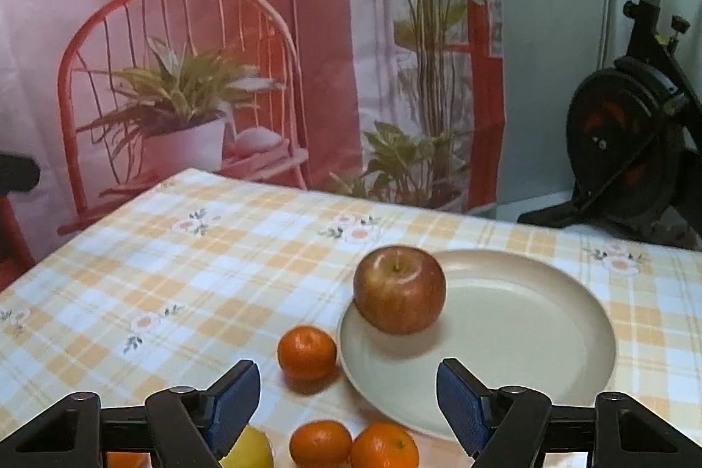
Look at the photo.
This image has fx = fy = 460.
**Which way would a fan aimed from the yellow lemon-like fruit near (x=249, y=464) at the round red apple near (x=399, y=289) push the air, right or left as seen by the camera?**
right

**Which of the yellow lemon-like fruit near (x=249, y=464) or the round red apple near (x=399, y=289) would a right-to-left scan of the image pass over second?**
the yellow lemon-like fruit

